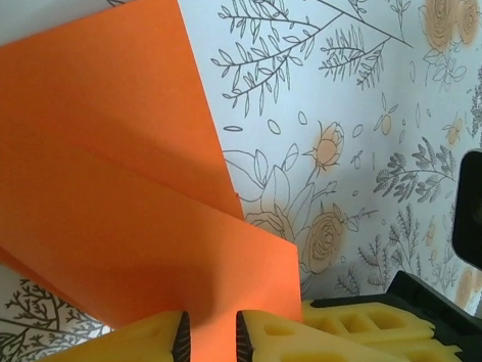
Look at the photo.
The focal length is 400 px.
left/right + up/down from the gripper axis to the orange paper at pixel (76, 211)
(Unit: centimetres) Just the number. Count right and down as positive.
-2.7, -3.2
